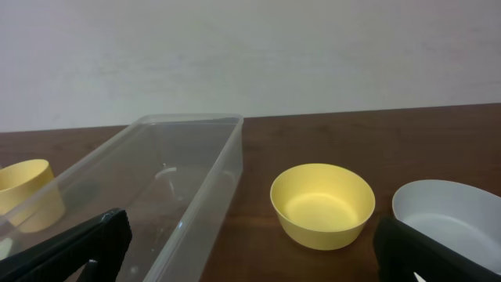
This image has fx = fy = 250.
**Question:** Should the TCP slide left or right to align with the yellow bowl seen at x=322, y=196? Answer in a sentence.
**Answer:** Compared with the jaws, the yellow bowl seen at x=322, y=196 is off to the right.

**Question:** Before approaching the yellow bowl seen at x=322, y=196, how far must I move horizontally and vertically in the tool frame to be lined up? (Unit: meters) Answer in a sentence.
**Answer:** Aligning the claw with the yellow bowl seen at x=322, y=196 in gripper coordinates takes 0.103 meters to the right and 0.148 meters down.

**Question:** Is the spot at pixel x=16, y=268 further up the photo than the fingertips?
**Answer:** No.

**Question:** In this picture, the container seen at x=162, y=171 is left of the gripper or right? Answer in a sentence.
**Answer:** Relative to the end effector, the container seen at x=162, y=171 falls on the left.

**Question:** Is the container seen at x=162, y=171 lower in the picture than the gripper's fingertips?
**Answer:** No.

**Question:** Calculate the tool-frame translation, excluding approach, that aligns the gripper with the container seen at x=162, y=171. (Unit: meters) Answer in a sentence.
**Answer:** To line the gripper up with the container seen at x=162, y=171 in its own frame, it should move 0.157 meters to the left and 0.172 meters down.

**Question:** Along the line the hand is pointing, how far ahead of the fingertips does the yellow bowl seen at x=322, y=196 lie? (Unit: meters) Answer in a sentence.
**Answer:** The fingertips would draw level with the yellow bowl seen at x=322, y=196 after a forward move of 0.220 meters.

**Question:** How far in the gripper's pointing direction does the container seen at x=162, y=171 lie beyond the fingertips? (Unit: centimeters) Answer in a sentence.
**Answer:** The axial distance from the jaws to the container seen at x=162, y=171 is 32.0 centimeters.

